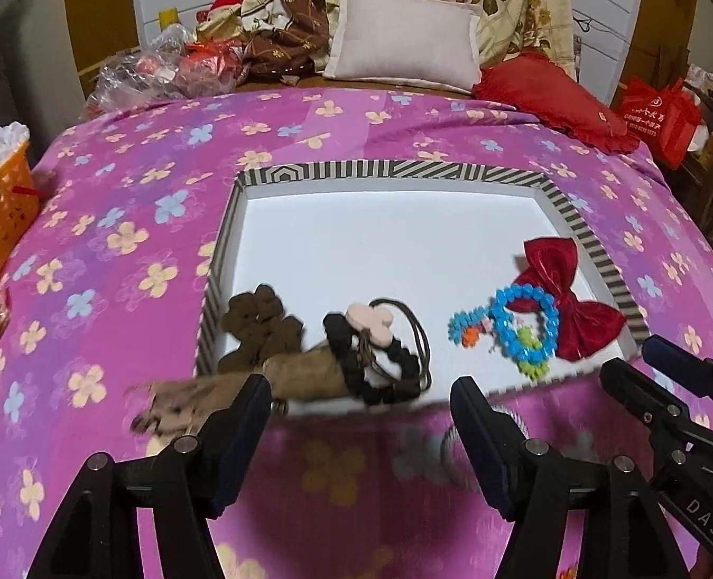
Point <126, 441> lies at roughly 0.161 m from the camera.
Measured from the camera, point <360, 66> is 0.676 m away.
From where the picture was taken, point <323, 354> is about 0.177 m away.
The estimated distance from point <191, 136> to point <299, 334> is 0.407 m.
